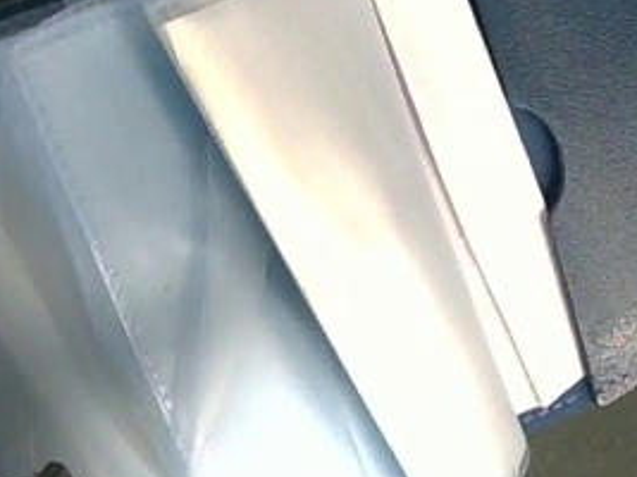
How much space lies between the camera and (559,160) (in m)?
0.16

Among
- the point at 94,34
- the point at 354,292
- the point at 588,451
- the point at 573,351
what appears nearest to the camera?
the point at 94,34

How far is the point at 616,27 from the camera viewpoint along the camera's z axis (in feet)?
0.52

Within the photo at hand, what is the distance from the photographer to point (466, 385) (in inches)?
5.66

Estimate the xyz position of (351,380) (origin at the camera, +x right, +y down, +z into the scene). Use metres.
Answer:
(0.005, 0.019, 0.131)

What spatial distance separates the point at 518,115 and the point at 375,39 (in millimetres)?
31

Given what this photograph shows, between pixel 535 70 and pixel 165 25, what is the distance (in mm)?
68

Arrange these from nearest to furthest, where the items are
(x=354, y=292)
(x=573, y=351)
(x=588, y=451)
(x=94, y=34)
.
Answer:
(x=94, y=34)
(x=354, y=292)
(x=573, y=351)
(x=588, y=451)

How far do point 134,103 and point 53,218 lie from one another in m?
0.02

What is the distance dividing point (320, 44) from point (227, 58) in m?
0.02

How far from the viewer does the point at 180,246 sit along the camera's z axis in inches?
4.55

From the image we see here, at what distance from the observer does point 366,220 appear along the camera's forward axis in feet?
0.43

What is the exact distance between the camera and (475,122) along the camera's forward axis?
14.9cm

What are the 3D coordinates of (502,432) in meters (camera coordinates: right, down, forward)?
(0.030, 0.031, 0.150)

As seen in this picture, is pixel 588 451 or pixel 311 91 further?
pixel 588 451

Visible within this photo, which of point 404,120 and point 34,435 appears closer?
point 34,435

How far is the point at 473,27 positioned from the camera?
14.5 cm

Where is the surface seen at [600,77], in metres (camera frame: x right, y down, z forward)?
(0.049, -0.028, 0.158)

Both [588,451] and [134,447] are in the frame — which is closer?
[134,447]

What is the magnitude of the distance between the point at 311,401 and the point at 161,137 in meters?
0.04

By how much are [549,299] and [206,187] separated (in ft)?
0.24

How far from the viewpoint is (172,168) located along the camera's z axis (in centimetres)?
11.4

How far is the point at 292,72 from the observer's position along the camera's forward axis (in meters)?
0.12
